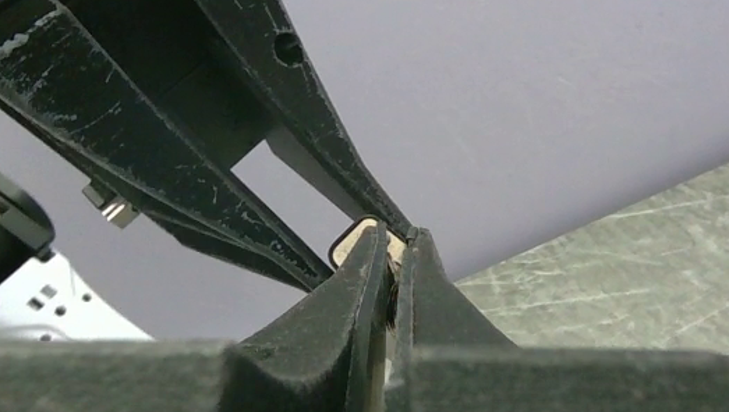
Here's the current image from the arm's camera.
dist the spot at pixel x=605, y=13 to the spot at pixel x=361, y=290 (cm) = 62.3
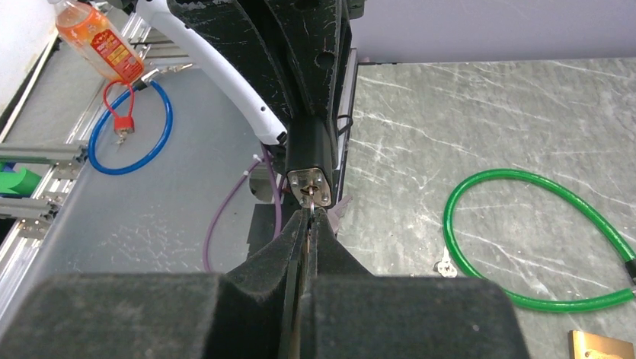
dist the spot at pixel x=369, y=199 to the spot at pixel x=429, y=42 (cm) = 33.0
